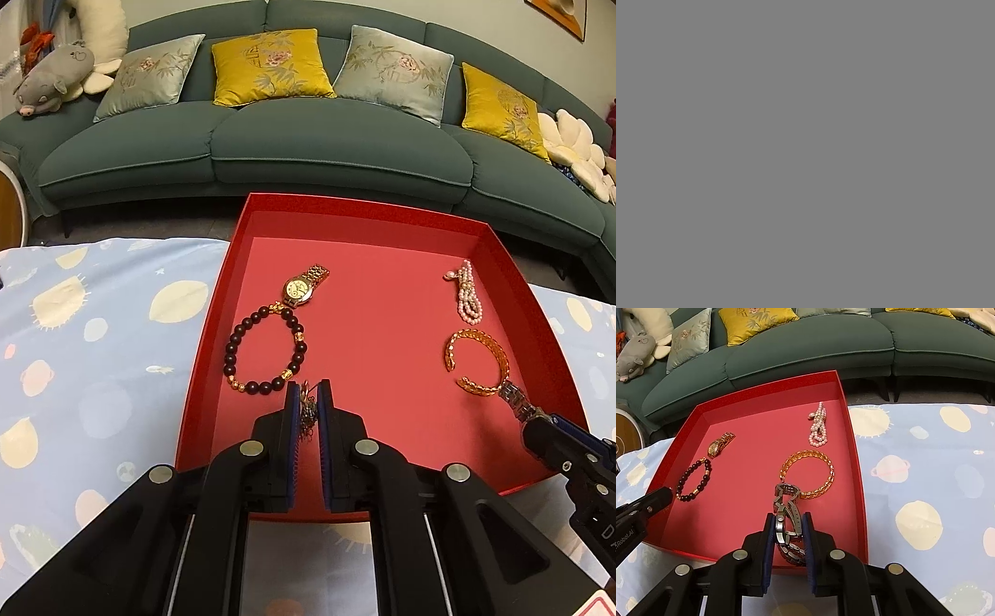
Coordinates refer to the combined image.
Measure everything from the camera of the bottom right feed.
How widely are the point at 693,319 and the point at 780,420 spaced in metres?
1.300

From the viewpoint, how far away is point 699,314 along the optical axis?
86.6 cm

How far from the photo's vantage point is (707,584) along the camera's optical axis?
59mm

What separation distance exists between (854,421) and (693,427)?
0.248 metres

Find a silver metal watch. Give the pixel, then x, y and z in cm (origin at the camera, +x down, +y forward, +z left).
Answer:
(788, 512), at (3.5, 12.9, 1.1)

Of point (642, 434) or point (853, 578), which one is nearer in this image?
point (853, 578)

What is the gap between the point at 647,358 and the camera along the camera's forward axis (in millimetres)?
830

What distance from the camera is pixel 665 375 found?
3.294 feet

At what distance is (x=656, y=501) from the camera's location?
128 millimetres

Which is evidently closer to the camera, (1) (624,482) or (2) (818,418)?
(2) (818,418)

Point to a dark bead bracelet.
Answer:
(694, 481)

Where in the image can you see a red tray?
(857, 452)

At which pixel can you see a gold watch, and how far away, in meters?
(718,445), 0.254 meters

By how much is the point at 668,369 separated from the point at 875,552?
4.953 ft

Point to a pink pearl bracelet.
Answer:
[819, 428]

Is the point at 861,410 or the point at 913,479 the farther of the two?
the point at 861,410

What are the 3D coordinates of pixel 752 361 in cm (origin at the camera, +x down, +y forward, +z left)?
(-41.1, 68.2, 20.8)

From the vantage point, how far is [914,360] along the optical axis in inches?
23.42

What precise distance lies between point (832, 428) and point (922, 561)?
7.11 inches

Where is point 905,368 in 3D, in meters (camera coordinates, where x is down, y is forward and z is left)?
(-0.392, 0.661, -0.430)

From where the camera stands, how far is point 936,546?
4.84 inches

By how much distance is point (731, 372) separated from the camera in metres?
0.716

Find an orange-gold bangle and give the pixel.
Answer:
[810, 474]
